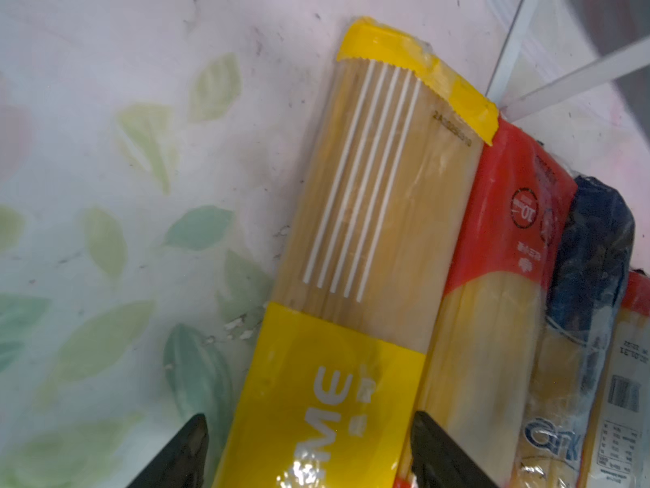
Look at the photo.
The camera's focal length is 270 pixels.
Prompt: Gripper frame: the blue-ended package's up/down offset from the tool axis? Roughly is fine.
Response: up by 1 centimeter

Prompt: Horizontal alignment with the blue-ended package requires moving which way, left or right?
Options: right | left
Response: right

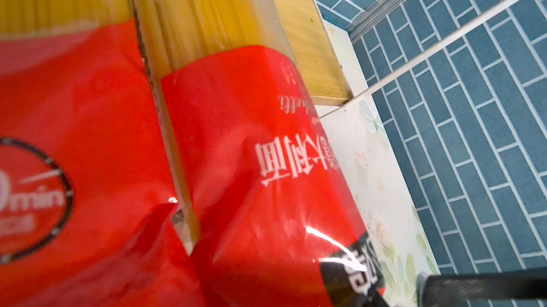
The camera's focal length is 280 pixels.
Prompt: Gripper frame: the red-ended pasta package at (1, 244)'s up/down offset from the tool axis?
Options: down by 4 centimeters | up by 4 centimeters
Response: up by 4 centimeters

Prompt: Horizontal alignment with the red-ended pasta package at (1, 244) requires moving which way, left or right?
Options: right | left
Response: left

